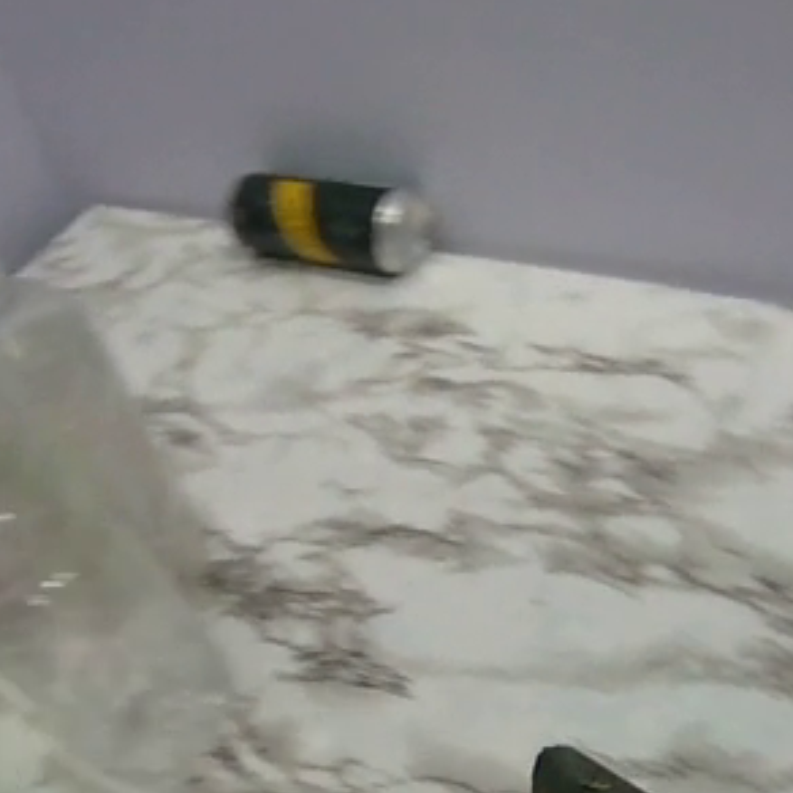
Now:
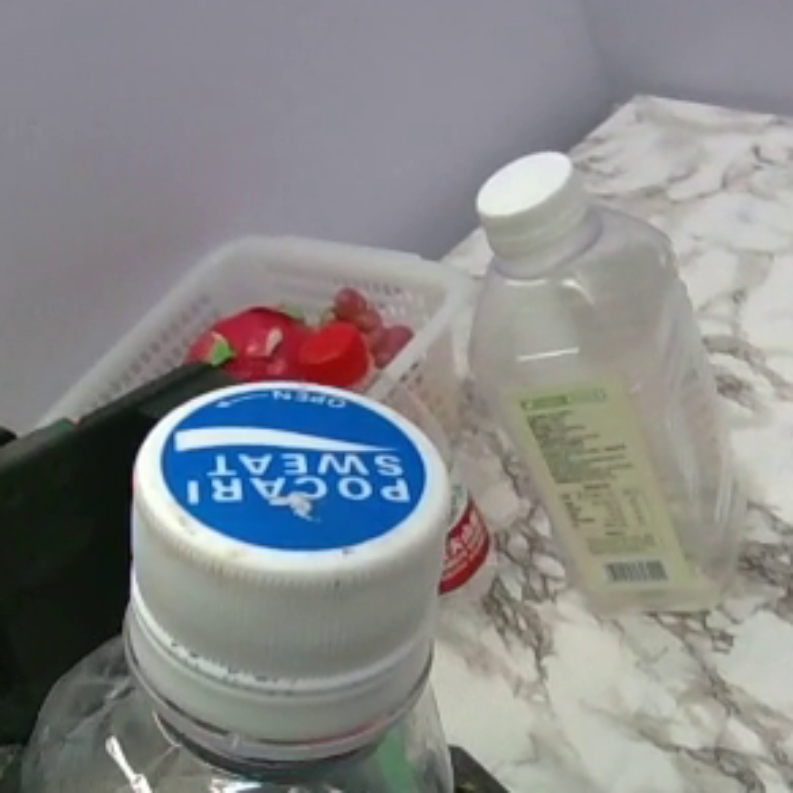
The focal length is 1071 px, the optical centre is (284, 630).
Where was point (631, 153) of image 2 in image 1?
[91, 253]
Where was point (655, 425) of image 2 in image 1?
[93, 459]
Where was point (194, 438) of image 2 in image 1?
moved
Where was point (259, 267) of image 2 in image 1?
out of view
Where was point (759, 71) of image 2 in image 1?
[183, 183]
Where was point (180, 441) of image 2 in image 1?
moved
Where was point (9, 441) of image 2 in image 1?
moved
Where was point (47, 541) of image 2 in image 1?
moved
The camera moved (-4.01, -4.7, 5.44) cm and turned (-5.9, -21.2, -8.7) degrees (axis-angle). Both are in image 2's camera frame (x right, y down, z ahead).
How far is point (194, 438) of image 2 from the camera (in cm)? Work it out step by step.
Match in image 1: it moved, so can't triangulate
Depth by eye: about 9.9 cm
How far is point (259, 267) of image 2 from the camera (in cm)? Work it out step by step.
Match in image 1: out of view, so can't triangulate
Depth by eye: about 75.9 cm
